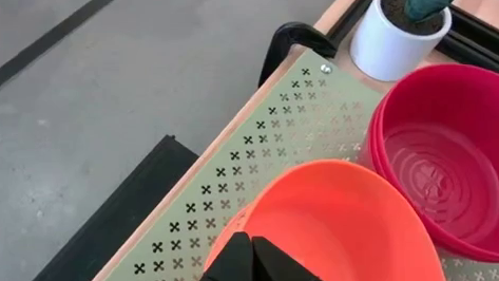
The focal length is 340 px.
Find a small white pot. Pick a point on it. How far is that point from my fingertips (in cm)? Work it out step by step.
Where the fingertips would meet: at (255, 251), depth ≈ 11.0 cm
Small white pot: at (387, 51), depth ≈ 42.1 cm
Ahead = object depth - fingertip depth = 42.1 - 11.0 = 31.1 cm
Right of the fingertips ≈ 19.4 cm
Down from the fingertips ≈ -19.3 cm
Distance = √(ahead² + right² + down²) = √(31.1² + 19.4² + (-19.3)²) = 41.4 cm
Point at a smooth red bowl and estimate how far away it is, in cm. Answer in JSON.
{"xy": [463, 130], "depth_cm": 24.0}
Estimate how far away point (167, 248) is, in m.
0.209
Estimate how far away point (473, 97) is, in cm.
22.2
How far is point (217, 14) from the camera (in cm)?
163.5
